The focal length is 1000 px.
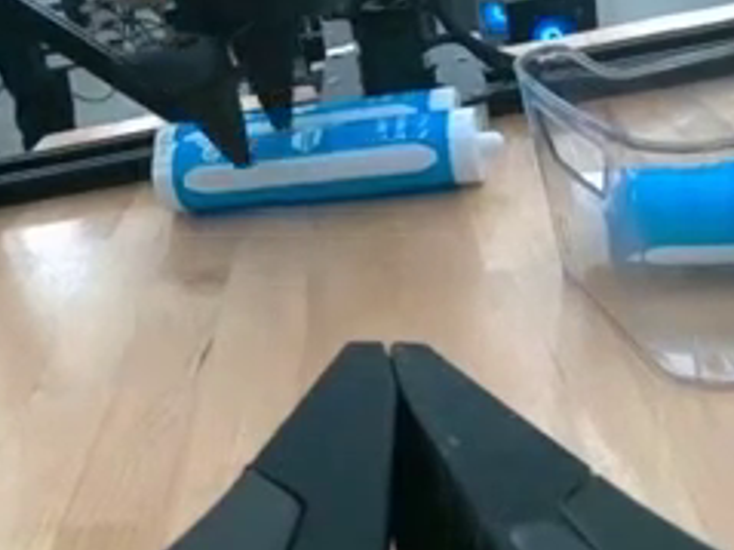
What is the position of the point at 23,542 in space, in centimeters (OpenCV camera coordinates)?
(-13.8, 10.6, 39.0)

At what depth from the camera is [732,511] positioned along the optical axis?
0.345 meters

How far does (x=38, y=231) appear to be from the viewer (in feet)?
2.327

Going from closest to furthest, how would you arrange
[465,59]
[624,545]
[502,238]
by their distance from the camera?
[624,545] < [502,238] < [465,59]

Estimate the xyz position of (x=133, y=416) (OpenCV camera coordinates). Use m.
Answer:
(-0.109, 0.065, 0.460)

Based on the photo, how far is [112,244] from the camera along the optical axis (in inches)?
25.87

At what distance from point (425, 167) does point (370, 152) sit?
36mm

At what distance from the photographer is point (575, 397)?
416mm

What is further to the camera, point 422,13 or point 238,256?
point 422,13

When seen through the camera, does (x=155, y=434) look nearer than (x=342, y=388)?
No

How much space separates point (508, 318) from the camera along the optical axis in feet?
1.588

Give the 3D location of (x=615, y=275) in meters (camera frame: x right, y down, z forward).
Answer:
(0.119, -0.001, 0.500)

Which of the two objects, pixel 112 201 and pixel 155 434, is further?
pixel 112 201

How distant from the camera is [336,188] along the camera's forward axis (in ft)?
2.115

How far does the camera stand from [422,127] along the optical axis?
63.0 cm

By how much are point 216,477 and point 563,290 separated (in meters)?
0.195

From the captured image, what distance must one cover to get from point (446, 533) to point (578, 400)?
13.48 inches

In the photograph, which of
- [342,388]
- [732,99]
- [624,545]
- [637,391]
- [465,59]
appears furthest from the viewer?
[465,59]

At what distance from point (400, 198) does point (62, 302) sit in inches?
8.64

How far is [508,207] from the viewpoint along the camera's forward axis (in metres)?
0.599

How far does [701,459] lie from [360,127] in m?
0.338

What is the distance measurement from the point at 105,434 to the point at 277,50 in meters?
0.268

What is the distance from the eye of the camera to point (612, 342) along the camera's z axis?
45.0 cm
